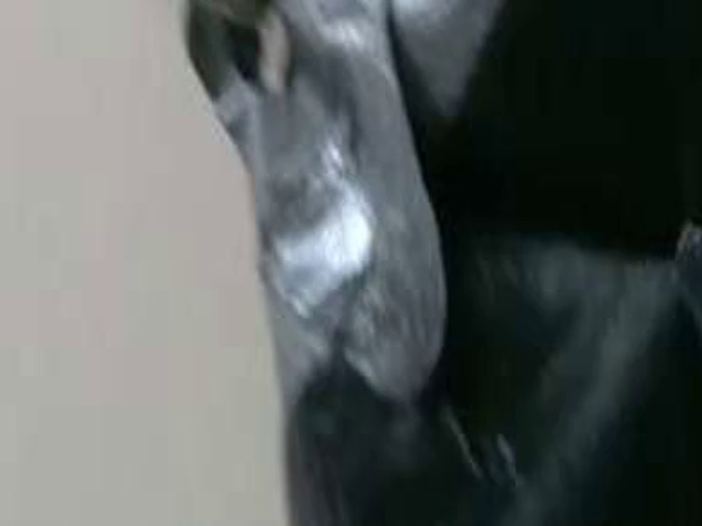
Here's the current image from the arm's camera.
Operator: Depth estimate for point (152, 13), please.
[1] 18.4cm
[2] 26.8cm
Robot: 1
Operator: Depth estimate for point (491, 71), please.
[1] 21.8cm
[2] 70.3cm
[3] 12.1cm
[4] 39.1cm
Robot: 3
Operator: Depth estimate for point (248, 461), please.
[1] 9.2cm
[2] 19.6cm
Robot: 2
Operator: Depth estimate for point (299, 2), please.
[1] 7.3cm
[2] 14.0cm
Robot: 2
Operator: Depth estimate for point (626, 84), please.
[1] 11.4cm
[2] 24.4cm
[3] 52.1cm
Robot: 1
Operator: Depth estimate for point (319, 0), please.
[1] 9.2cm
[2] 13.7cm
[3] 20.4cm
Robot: 2
